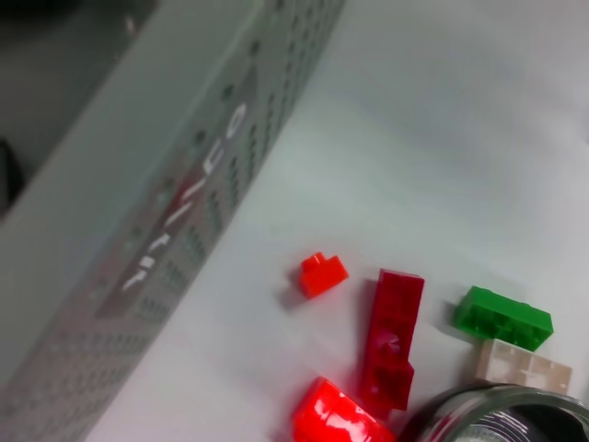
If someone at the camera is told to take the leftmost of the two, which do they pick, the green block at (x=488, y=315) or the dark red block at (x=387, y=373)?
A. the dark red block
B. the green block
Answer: A. the dark red block
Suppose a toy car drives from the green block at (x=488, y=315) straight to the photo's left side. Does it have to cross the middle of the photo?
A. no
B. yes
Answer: B. yes
